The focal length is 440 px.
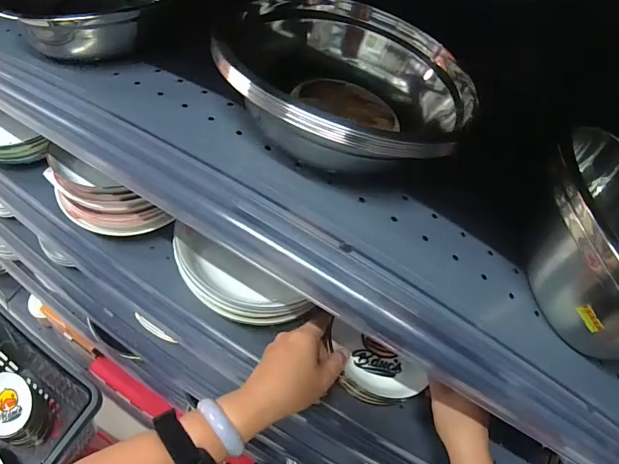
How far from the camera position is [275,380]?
1.153 ft

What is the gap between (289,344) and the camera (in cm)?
37.9

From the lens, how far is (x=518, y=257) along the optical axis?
0.991 feet

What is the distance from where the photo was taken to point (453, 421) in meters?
0.363

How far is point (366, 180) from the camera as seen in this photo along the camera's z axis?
0.304 meters

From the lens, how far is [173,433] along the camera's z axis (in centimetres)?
30.5

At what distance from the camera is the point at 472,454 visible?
0.345m
